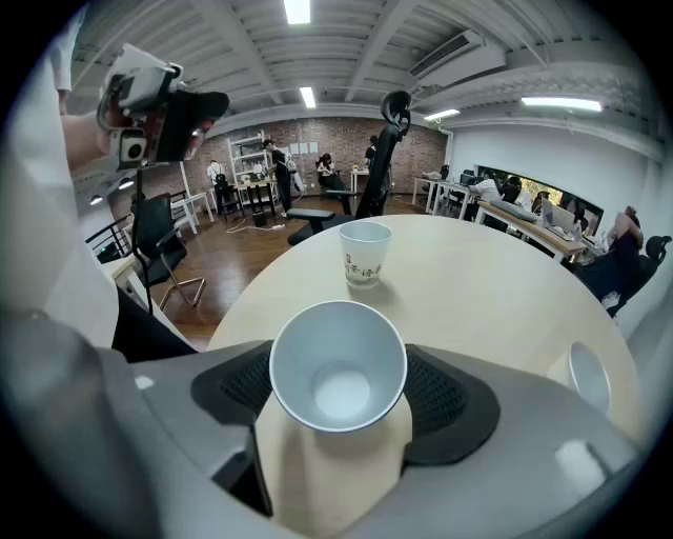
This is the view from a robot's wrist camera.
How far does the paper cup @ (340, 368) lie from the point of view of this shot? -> 0.11 m
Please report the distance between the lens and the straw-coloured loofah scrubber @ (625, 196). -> Not found
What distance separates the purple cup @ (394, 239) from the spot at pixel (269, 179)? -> Not found
